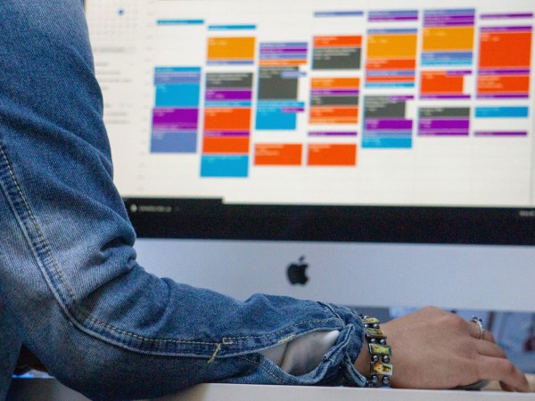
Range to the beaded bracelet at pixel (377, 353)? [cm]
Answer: ~99.4 cm
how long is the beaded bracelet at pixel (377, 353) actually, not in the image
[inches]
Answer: ~2.4 in
